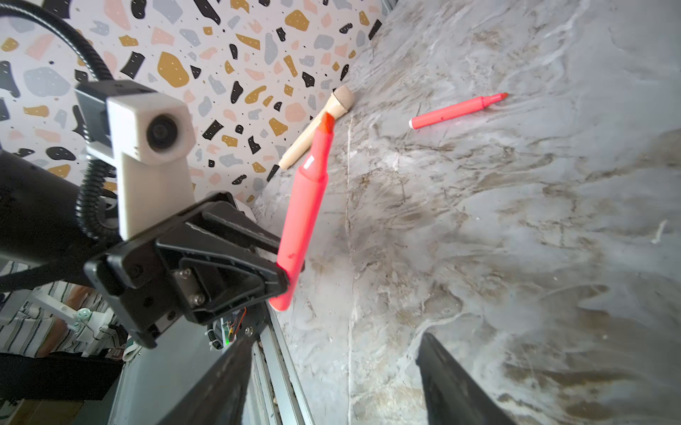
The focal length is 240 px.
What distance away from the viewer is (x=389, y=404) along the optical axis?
0.710 ft

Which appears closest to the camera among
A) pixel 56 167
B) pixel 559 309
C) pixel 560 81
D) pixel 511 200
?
pixel 559 309

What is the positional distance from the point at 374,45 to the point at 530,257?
1.989 feet

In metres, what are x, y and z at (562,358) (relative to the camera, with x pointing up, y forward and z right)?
(-0.094, 0.162, 0.154)

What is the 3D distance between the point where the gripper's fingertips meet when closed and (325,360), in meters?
0.218

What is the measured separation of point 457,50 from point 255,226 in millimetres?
422

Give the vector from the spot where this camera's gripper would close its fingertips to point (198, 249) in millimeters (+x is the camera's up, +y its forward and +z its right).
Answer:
(30, 41, -79)

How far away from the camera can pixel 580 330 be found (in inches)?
6.40

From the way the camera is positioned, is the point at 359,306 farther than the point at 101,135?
Yes

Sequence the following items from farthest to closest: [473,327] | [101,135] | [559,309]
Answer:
[473,327], [559,309], [101,135]

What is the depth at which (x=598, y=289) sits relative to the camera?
166 millimetres

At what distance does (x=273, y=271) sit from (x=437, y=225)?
20.1 centimetres

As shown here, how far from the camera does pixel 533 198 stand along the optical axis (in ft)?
0.715

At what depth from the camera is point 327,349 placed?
0.934 feet

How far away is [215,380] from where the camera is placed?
0.070m

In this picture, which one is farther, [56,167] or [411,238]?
[56,167]

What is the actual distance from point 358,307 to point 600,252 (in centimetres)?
21.5

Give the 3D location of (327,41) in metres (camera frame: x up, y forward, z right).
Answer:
(0.437, 0.658, -0.023)

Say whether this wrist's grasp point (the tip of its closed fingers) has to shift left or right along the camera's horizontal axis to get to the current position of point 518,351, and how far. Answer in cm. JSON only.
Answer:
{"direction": "right", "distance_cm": 13.5}

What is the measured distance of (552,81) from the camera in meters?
0.257

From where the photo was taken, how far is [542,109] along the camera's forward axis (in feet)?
0.821

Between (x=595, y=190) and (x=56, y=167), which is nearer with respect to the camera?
(x=595, y=190)

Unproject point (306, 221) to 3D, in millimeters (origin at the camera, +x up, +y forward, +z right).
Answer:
(-5, 118, -15)

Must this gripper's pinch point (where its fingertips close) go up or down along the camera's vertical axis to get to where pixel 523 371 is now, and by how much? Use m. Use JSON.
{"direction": "down", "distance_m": 0.057}

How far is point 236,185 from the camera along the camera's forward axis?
0.683 meters

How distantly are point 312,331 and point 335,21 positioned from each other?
716 millimetres

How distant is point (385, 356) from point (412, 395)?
0.038 meters
